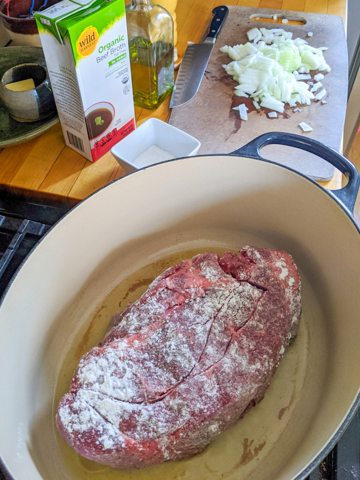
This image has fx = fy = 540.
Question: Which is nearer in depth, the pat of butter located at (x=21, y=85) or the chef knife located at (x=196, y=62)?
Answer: The closer one is the pat of butter.

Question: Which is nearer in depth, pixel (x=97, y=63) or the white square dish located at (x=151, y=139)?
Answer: The closer one is pixel (x=97, y=63).

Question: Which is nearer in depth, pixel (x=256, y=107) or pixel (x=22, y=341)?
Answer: The closer one is pixel (x=22, y=341).

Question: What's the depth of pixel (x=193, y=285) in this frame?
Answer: The camera is 69 cm from pixel (x=193, y=285).

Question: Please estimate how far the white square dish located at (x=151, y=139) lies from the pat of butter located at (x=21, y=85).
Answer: They're about 21 cm apart.

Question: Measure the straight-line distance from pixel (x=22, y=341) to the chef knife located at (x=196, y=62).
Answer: approx 59 cm

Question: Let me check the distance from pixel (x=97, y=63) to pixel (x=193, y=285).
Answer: It comes to 32 cm.

